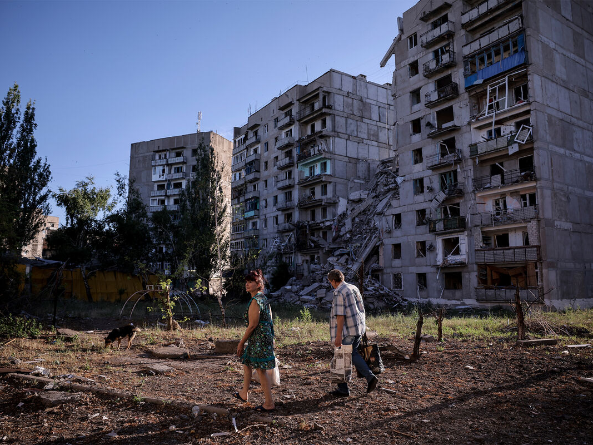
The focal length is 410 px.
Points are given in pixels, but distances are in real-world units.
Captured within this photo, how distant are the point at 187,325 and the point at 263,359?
1354 centimetres

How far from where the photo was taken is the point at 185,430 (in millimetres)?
5124

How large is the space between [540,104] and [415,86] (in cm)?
1089

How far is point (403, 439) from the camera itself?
15.7ft

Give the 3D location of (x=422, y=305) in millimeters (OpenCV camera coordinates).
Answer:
(9178, 6029, 29790)

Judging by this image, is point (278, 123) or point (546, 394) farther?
point (278, 123)

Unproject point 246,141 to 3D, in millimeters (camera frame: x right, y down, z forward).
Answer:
(-7132, -11540, 58503)

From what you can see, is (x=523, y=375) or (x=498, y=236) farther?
(x=498, y=236)

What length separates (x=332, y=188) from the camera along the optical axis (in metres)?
42.9

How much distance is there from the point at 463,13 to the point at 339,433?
34.9 meters

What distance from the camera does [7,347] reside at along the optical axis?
11.4 meters

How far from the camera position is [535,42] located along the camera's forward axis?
27.9m

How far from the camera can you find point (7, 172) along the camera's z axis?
2619 cm

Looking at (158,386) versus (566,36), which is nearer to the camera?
(158,386)

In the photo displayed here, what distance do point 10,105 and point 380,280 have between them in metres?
30.3

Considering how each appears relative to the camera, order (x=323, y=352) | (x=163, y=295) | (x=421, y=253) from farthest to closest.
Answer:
(x=421, y=253) → (x=163, y=295) → (x=323, y=352)

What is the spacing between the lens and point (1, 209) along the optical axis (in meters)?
14.4

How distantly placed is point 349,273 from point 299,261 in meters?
11.9

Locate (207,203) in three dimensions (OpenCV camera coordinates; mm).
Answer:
(-7213, -1512, 33315)

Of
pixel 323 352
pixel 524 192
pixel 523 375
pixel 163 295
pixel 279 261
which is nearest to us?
pixel 523 375

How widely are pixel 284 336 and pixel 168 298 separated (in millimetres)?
4907

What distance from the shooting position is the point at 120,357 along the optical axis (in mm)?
10489

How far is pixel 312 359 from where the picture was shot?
392 inches
